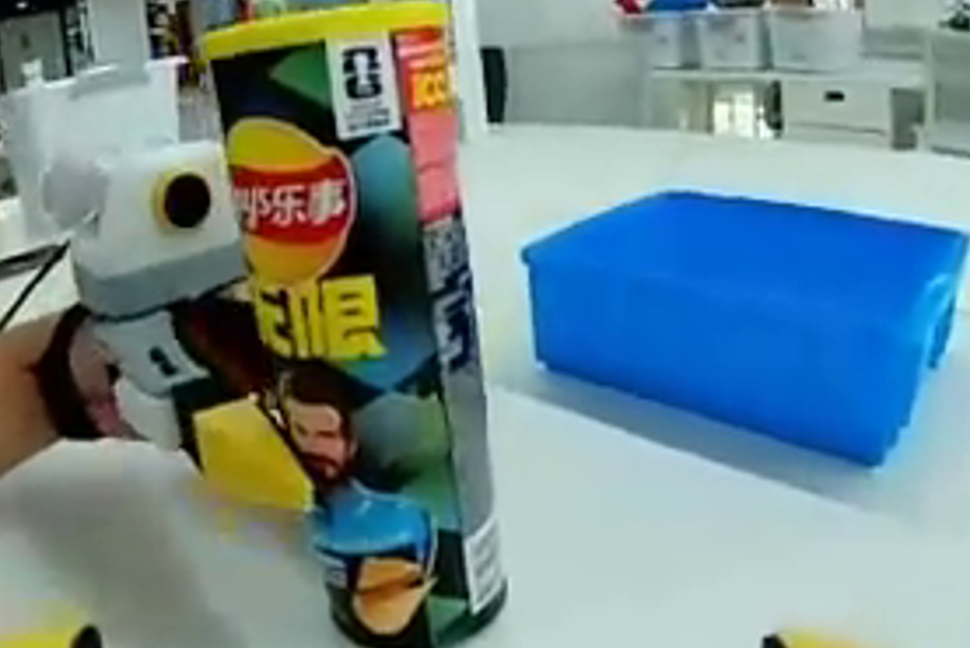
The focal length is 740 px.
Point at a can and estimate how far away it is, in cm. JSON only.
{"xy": [337, 99], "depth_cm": 17.2}
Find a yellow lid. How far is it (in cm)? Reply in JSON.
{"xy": [358, 19], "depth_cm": 16.7}
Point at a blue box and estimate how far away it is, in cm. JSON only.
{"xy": [796, 320], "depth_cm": 30.2}
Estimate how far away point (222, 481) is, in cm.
22.4
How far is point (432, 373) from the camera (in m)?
0.201
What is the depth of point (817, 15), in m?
2.202
